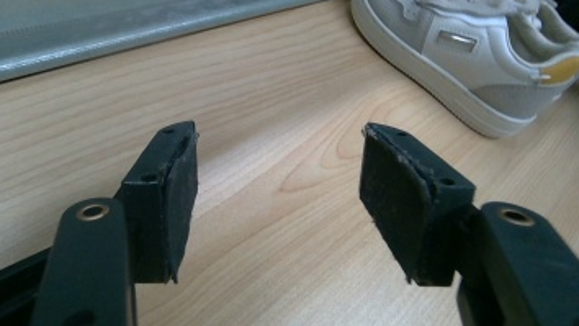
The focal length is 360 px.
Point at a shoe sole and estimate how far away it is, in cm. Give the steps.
Location: (494, 125)
Endpoints: (352, 3), (515, 132)
Size in pixels = √((515 − 352)² + (132 − 3)²) = 208 px
True size ≈ 15.1 cm
Depth = focal length × true size / size in pixels = 360 × 15.1 / 208 = 26.1 cm
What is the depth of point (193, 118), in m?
0.188
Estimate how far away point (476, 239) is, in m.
0.065
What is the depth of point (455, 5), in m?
0.239
